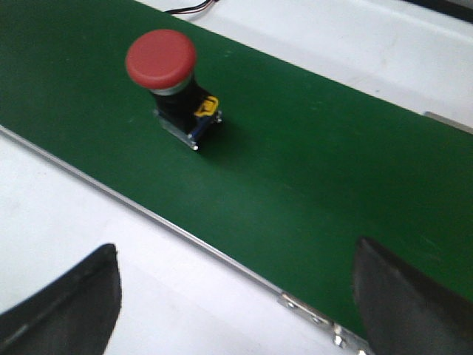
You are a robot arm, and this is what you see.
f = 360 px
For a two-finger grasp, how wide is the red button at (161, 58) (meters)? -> 0.034 meters
